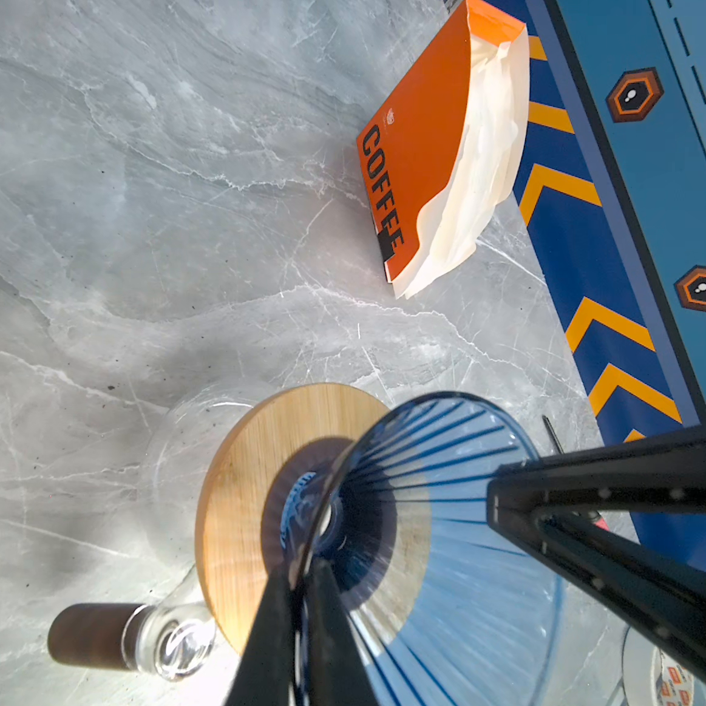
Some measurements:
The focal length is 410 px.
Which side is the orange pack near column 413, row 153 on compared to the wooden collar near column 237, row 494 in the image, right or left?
Right
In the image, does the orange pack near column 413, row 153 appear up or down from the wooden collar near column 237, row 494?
Up
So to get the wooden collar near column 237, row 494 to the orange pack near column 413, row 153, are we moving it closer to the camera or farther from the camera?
Farther
